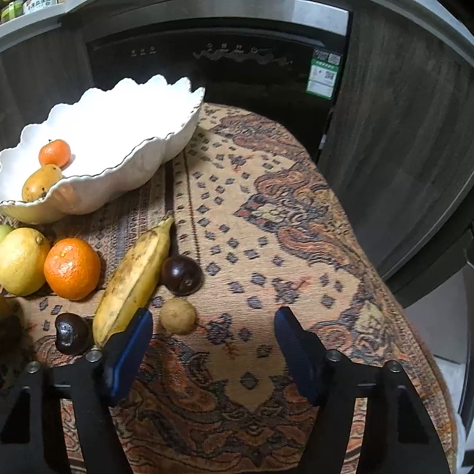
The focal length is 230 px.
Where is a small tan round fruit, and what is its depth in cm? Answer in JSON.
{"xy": [178, 318], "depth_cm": 12.4}
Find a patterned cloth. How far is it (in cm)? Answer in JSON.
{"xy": [214, 400], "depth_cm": 11.1}
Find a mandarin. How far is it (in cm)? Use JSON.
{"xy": [73, 264], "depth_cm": 13.1}
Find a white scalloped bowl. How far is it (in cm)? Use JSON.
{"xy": [121, 132], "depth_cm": 26.8}
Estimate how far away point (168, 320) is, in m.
0.125
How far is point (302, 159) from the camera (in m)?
0.235
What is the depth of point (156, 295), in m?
0.150
